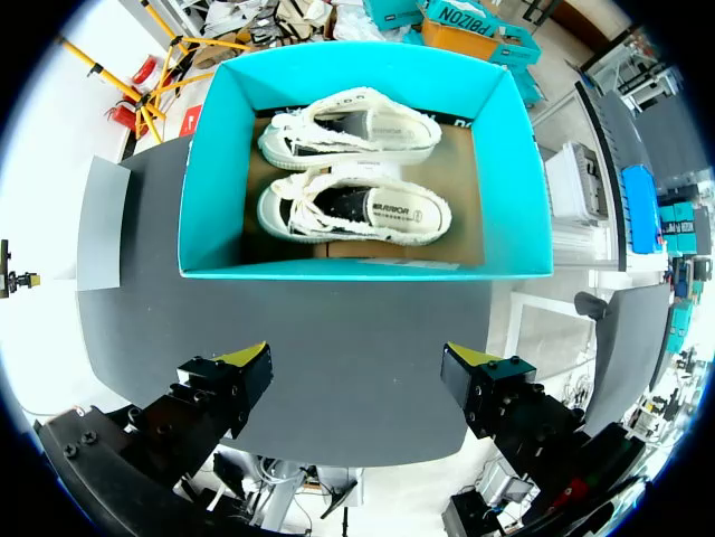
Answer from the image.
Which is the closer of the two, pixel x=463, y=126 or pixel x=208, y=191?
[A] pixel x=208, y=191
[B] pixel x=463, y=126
A
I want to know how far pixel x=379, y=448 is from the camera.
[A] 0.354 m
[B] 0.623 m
A
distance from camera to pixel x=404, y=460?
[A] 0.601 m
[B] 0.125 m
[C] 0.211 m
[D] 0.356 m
D
